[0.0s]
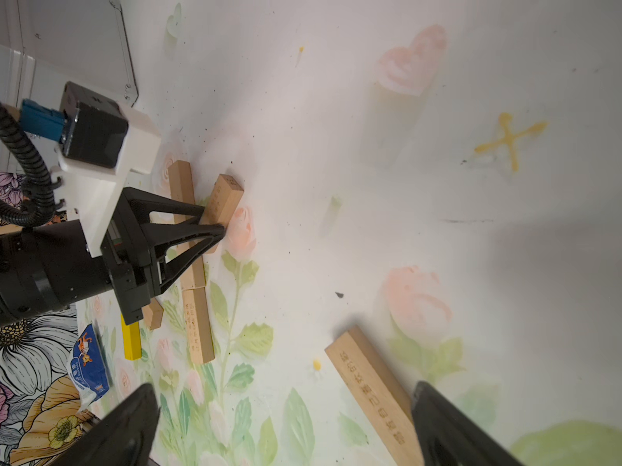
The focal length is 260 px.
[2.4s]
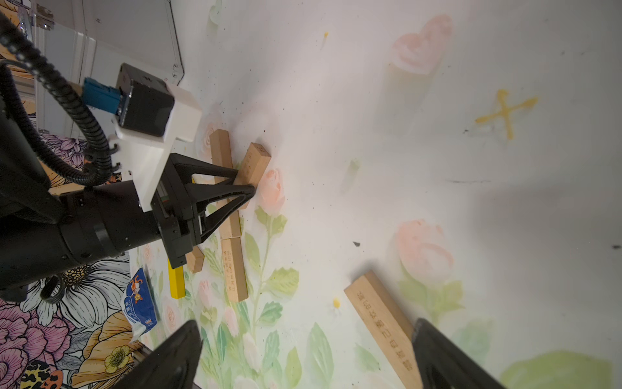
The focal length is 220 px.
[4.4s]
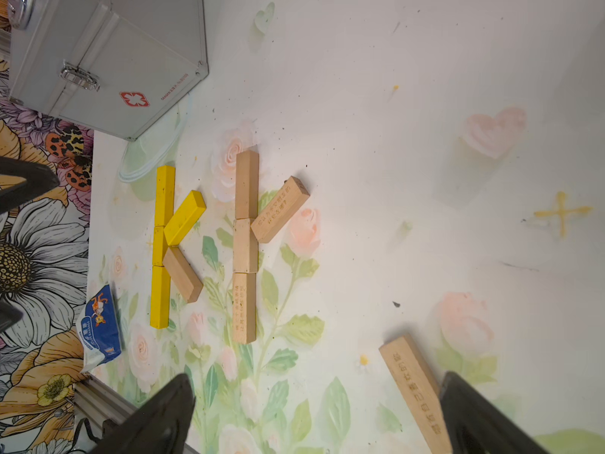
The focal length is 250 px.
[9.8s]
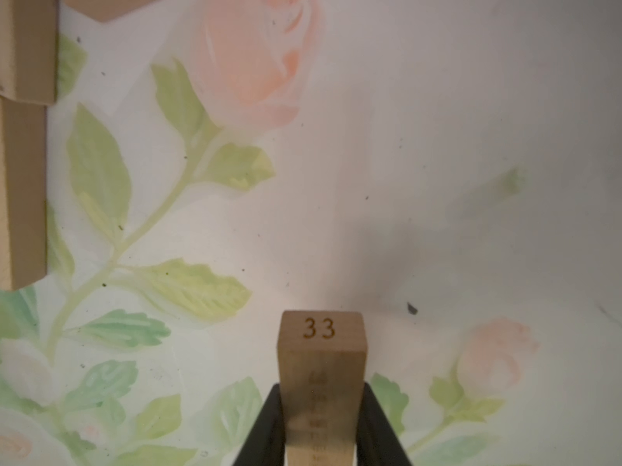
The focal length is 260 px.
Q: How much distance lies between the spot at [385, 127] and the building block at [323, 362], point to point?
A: Roughly 8.3 cm.
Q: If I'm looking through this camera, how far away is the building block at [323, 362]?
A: Roughly 8.4 cm.
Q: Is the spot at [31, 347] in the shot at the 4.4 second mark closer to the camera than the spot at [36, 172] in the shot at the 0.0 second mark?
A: No.
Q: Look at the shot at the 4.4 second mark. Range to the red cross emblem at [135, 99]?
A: Roughly 41.9 cm.
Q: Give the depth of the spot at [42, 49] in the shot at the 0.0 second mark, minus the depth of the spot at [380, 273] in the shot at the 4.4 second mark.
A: 6.5 cm.
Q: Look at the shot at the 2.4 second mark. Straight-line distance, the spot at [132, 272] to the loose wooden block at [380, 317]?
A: Roughly 74.3 cm.
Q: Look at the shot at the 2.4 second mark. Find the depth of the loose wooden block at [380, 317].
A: Roughly 16.0 cm.
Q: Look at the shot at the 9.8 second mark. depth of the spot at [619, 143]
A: Roughly 9.5 cm.
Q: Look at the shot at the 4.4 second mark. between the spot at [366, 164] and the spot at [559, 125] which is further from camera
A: The spot at [366, 164].
